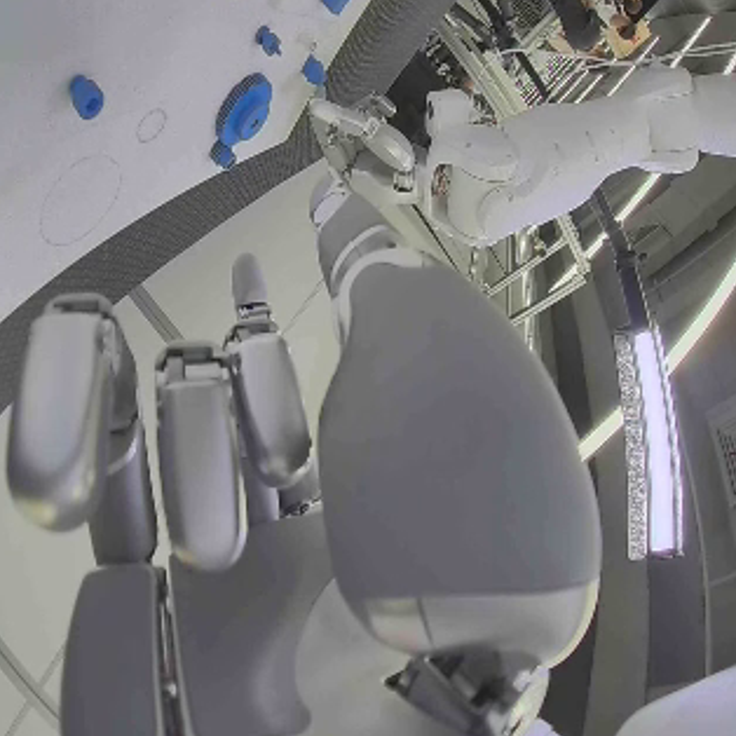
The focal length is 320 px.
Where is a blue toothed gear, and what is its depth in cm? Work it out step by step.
Location: (242, 113)
Endpoints: (212, 154), (268, 79)
Size in the image = sqrt((268 - 212)^2 + (154 - 79)^2) = 94 px
Real size ≈ 7.8 cm
Distance = focal length * real size / size in the image = 320 * 7.8 / 94 = 26.6 cm
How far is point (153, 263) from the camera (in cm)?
35.1
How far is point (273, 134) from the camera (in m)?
0.376
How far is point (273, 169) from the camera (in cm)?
48.9
